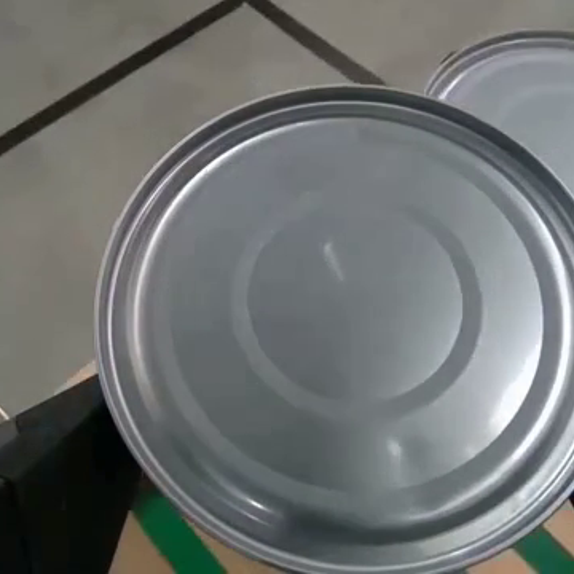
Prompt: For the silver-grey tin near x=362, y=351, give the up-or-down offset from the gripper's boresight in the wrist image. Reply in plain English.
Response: Should be 1.9 centimetres up.

